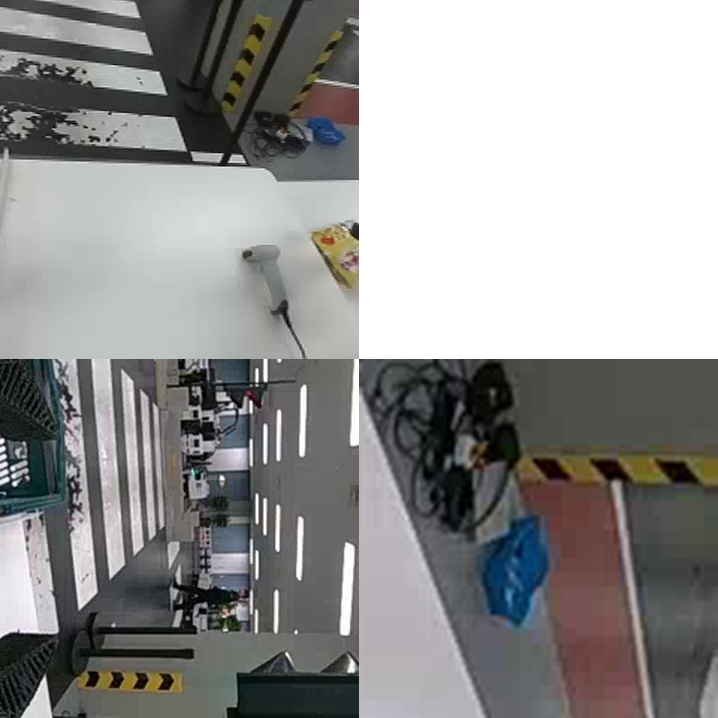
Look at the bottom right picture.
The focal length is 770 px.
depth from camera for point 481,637 That's 2452 millimetres.
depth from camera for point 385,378 That's 1842 millimetres.
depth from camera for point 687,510 That's 4903 millimetres.
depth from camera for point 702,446 That's 2273 millimetres.
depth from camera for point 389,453 That's 1870 millimetres.
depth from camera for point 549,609 That's 2984 millimetres.
